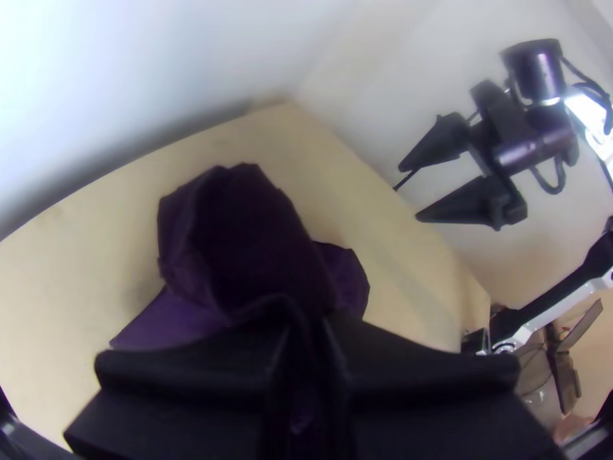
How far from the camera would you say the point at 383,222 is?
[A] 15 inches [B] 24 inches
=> B
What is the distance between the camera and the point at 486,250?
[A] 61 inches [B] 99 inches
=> A
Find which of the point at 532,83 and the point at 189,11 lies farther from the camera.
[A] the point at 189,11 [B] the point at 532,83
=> A
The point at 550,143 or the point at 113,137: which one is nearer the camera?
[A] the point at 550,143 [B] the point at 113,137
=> A
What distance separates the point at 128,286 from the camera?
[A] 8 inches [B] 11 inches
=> B
